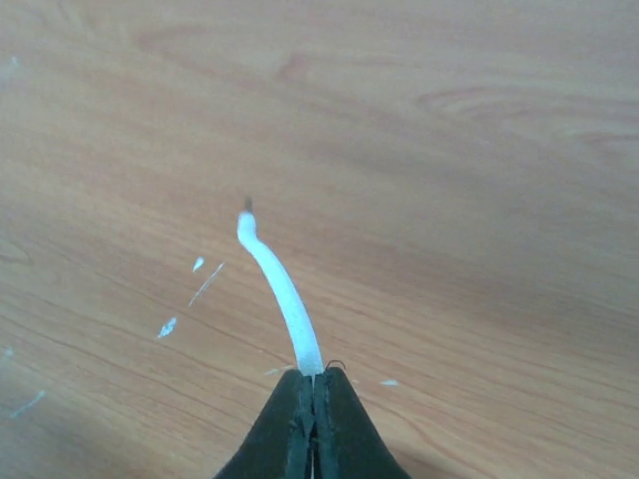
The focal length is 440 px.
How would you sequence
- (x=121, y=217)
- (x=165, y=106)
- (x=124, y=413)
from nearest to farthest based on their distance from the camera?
1. (x=124, y=413)
2. (x=121, y=217)
3. (x=165, y=106)

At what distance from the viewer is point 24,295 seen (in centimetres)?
24.8

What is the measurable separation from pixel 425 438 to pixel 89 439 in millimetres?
171

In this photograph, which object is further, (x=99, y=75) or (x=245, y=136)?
(x=99, y=75)

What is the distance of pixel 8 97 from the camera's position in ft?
0.966

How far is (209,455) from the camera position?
8.47 inches

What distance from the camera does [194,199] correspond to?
25.9cm

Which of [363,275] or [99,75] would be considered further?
[99,75]

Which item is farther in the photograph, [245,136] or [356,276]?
[245,136]

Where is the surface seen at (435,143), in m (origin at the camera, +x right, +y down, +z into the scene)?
(0.068, -0.057, 0.258)

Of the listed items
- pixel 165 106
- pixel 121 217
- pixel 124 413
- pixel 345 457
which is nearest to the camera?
pixel 345 457

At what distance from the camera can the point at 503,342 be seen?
221 millimetres

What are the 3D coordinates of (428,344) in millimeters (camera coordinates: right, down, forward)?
(56, 53, 223)

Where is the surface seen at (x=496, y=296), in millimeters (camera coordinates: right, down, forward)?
(92, 30, 228)

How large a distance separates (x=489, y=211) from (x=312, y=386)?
0.615 feet

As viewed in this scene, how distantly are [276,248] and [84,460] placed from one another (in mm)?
148

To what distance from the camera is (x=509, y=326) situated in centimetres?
22.3

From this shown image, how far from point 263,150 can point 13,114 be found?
0.180 metres

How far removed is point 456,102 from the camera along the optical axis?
26.5 centimetres

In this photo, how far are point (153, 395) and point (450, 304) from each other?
16.3 cm

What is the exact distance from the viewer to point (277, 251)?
24.5 centimetres

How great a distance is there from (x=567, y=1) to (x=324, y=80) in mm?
166

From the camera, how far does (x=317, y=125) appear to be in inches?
10.53
